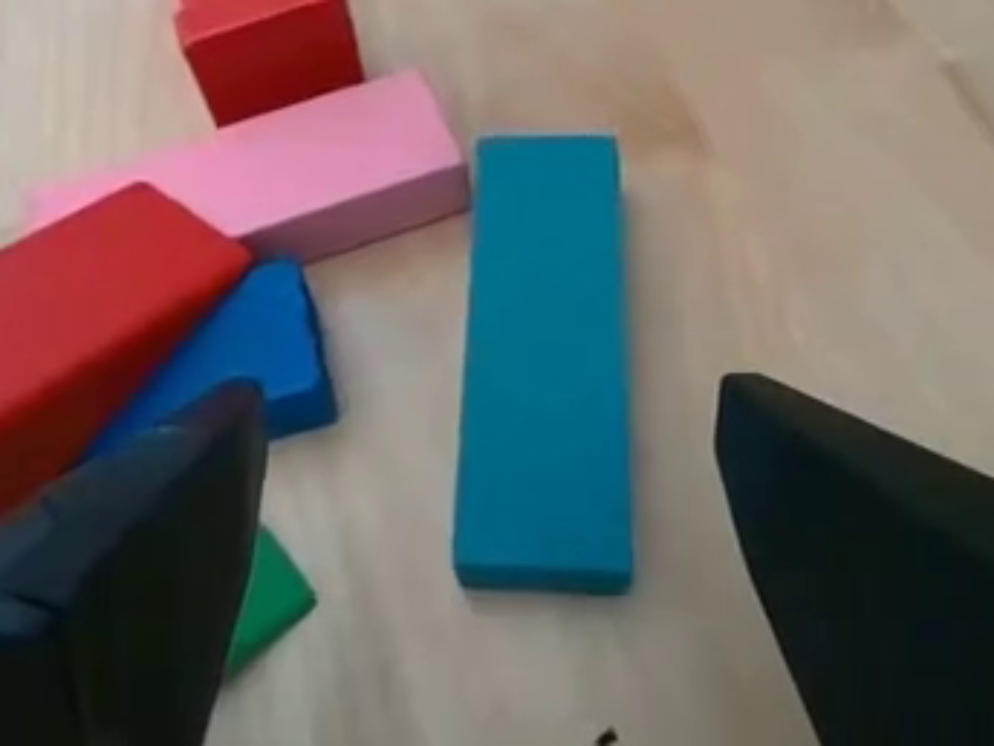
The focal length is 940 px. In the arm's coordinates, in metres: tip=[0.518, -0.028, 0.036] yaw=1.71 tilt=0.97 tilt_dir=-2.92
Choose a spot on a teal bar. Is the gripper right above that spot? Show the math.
Teal bar: pixel (544, 359)
Spot straight below the gripper: (503, 506)
Gap right in the image ≈ 0.008 m
Gap up in the image ≈ 0.022 m
Image right, in the arm's axes = (cos(yaw), sin(yaw)) = (cos(1.71), sin(1.71)) = (-0.139, 0.990)
Image up, in the arm's axes = (-sin(yaw), cos(yaw)) = (-0.990, -0.139)
Move = gap right × image right + gap up × image up = 0.008 × (-0.139, 0.990) + 0.022 × (-0.990, -0.139) = (-0.023, 0.005) m
Target = tip + move = (0.518, -0.028) + (-0.023, 0.005) = (0.495, -0.023) m
Length of the move = √((-0.023)² + 0.005²) = 0.024 m
Lined up (within 0.02 m)? 0.024 ≥ 0.02, so no
